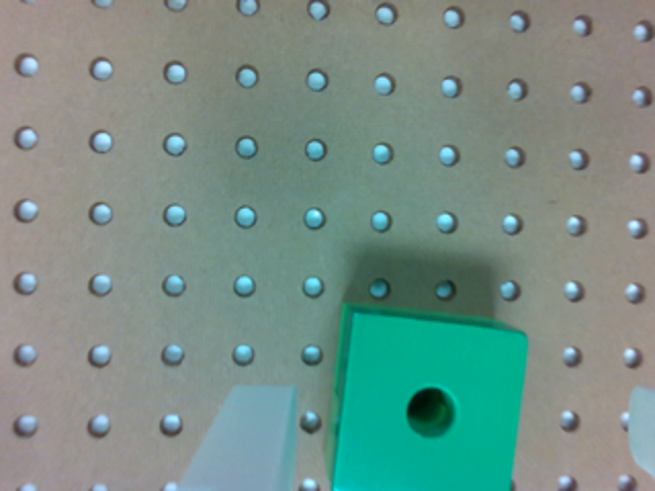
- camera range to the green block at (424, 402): 9in
